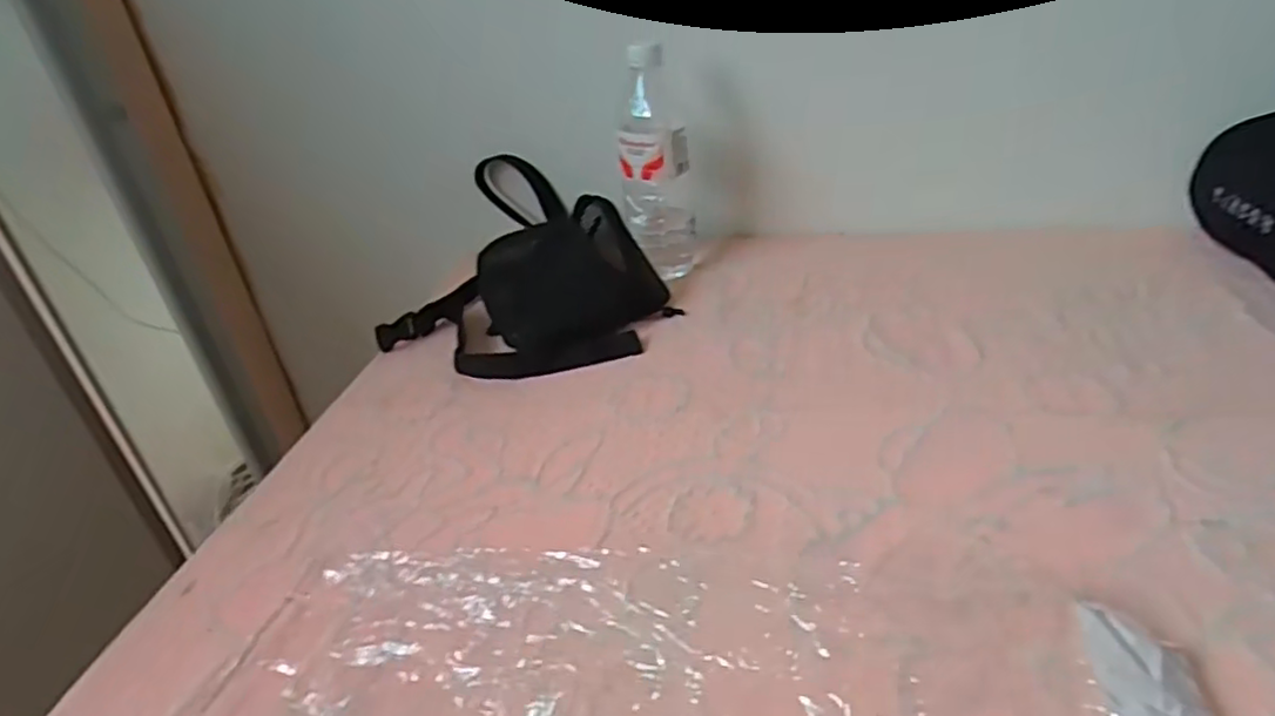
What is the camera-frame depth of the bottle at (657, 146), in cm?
74.6
